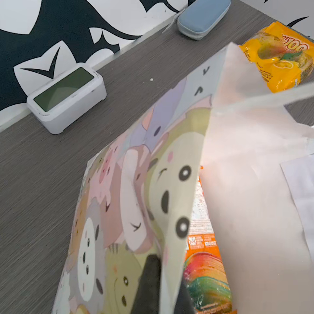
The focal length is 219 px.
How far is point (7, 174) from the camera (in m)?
0.38
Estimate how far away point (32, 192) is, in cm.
36.4
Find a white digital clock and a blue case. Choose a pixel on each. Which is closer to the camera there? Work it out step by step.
White digital clock: pixel (66, 99), depth ≈ 39.7 cm
Blue case: pixel (203, 12), depth ≈ 54.9 cm
Compare the depths: 39.7 < 54.9
Answer: white digital clock
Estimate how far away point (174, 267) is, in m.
0.07
